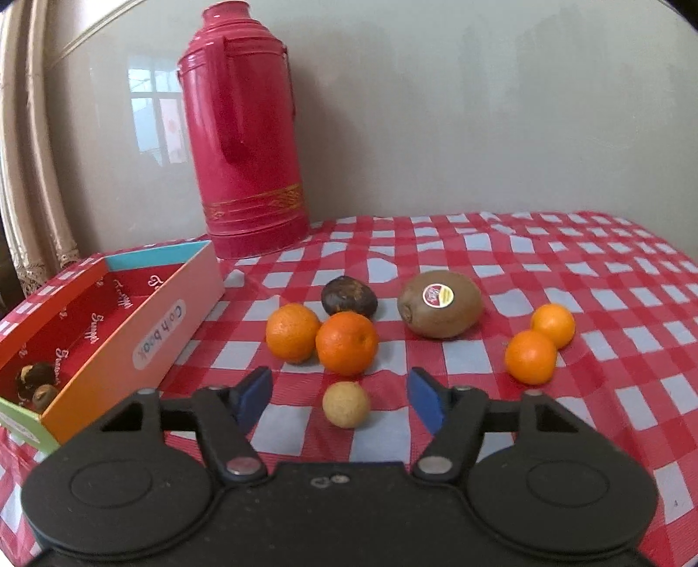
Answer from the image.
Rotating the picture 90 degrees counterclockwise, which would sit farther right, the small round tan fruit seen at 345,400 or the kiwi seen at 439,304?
the small round tan fruit
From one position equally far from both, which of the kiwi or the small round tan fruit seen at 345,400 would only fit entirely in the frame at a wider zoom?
the kiwi
